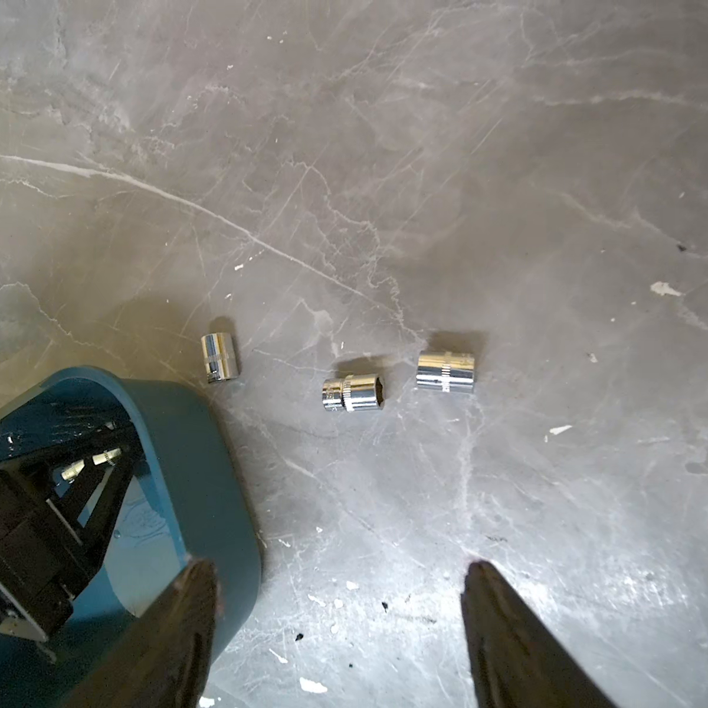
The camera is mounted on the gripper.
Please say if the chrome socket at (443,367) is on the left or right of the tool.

right

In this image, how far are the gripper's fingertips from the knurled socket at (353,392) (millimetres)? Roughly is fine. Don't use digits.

one hundred nine millimetres

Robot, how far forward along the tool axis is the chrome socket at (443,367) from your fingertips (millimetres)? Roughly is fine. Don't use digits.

ninety-nine millimetres

